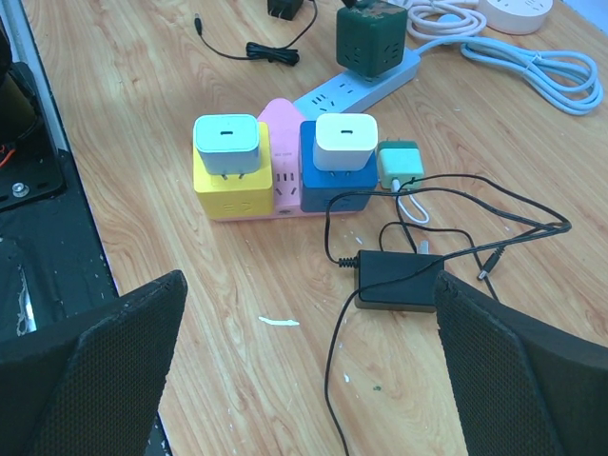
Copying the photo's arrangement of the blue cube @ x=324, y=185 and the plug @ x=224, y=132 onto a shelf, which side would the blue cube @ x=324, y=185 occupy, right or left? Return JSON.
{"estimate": "right"}

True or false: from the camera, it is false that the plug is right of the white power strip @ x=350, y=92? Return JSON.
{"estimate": "true"}

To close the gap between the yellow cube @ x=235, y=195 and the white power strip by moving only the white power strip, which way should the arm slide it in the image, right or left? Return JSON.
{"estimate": "left"}

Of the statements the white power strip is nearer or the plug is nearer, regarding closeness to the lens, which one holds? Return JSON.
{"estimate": "the plug is nearer"}

